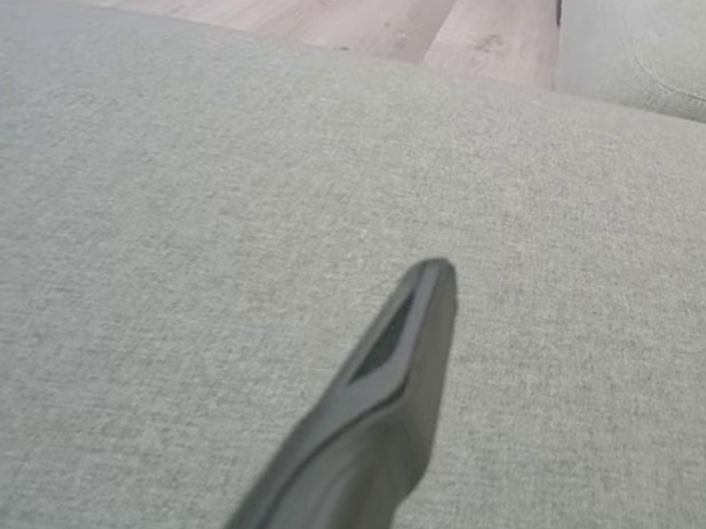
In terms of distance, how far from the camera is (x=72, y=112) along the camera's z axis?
0.345 m

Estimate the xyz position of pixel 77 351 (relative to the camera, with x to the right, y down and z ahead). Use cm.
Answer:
(-7.1, 2.3, 23.1)

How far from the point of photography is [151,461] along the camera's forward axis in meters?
0.203

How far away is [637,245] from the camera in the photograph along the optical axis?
0.907 feet

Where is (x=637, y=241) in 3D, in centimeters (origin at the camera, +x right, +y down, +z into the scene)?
(11.1, -0.8, 27.8)

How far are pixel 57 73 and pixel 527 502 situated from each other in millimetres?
298

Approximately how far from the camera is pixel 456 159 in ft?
1.079

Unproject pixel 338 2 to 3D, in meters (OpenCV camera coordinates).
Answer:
(-0.031, -0.574, 1.664)

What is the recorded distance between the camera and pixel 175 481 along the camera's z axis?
198 millimetres

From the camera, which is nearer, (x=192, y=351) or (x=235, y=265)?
(x=192, y=351)

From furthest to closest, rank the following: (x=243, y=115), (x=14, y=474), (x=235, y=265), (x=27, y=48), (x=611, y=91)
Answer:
(x=611, y=91), (x=27, y=48), (x=243, y=115), (x=235, y=265), (x=14, y=474)

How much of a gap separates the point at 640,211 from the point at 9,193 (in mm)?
233

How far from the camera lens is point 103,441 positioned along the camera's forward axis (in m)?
0.208

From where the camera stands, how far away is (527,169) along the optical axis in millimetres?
323

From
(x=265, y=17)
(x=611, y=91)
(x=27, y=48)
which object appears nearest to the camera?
(x=27, y=48)

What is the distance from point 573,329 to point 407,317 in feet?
0.509

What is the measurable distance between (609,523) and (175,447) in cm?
11.0

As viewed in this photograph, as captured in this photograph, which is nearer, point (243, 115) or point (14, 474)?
point (14, 474)

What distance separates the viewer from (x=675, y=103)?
1.906 ft

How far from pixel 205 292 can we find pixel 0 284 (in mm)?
56

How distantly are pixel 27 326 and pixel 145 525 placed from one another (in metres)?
0.076

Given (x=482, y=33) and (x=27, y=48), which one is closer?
(x=27, y=48)

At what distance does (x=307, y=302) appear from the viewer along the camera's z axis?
246 millimetres
